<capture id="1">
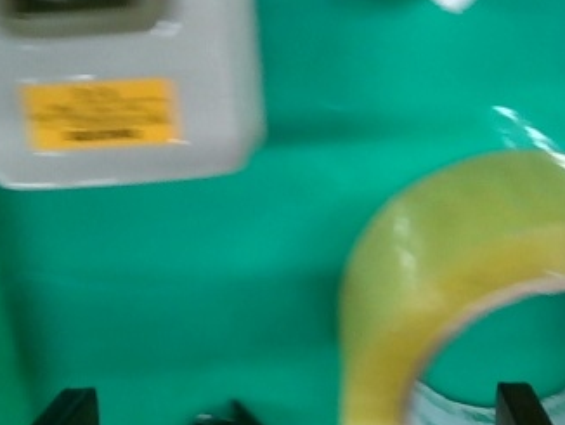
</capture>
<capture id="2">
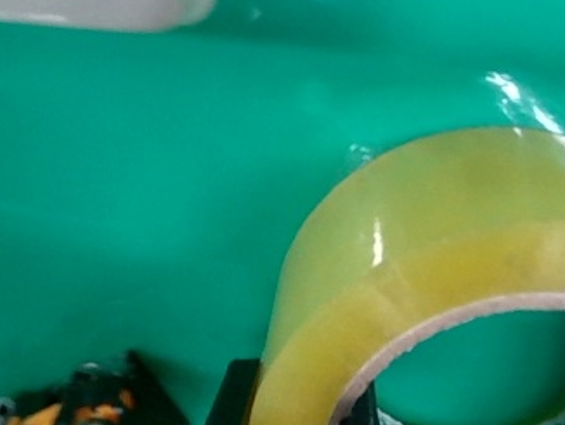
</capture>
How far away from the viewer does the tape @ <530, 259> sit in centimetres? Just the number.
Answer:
11.2
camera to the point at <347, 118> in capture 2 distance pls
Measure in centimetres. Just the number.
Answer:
15.4
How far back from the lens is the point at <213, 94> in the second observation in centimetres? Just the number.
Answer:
15.4
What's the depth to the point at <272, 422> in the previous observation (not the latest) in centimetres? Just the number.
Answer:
23.6
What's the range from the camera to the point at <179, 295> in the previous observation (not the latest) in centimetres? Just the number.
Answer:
21.7
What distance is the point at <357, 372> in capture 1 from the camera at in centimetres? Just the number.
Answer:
16.8
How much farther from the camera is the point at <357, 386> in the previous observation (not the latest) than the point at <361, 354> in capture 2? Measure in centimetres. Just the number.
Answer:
4.5
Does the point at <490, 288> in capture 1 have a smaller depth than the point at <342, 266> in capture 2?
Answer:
no
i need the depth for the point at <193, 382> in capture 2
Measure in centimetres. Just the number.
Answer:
19.2
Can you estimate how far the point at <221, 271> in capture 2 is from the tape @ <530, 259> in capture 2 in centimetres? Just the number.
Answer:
8.6
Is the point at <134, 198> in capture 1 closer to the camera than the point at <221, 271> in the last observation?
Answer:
no
